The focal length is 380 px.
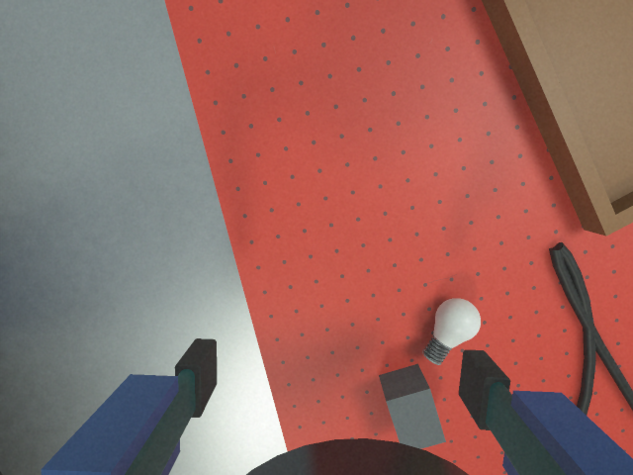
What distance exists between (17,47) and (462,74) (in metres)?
0.22

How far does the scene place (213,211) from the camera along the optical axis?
0.20 metres

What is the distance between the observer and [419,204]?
20.1cm

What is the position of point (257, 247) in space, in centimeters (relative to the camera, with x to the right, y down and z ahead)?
(-3.2, 0.6, 20.6)

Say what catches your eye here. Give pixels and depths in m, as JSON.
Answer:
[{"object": "block", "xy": [411, 407], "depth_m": 0.199}, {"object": "bulb", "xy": [452, 328], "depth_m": 0.193}]

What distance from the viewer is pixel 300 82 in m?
0.19

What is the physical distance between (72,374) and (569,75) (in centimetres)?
31.3

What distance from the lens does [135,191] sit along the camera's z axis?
0.20 meters

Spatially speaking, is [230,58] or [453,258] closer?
[230,58]

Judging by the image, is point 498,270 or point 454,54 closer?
point 454,54

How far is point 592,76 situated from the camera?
185mm

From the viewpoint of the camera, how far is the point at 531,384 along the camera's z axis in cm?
22.3

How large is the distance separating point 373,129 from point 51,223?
0.18 meters

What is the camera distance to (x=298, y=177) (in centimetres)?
19.8

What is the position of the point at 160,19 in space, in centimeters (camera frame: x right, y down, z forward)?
(-7.5, -10.6, 18.4)

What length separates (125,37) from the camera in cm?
18.5

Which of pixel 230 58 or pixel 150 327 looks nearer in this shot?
pixel 230 58

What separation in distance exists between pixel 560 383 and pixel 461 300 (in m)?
0.09
